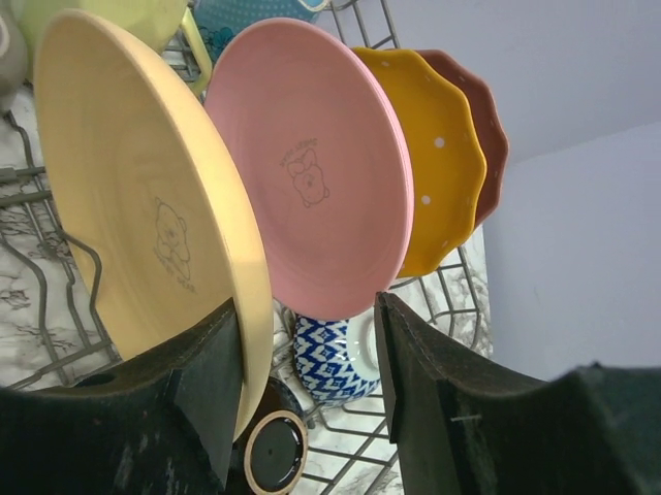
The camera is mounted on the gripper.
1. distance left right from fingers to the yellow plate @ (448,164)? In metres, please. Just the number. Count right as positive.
0.096
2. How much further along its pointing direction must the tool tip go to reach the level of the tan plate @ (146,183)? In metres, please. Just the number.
0.074
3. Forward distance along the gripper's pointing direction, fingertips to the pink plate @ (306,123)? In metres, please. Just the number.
0.155
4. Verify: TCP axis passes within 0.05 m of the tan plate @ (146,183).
nope
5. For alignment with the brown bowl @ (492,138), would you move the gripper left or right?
right
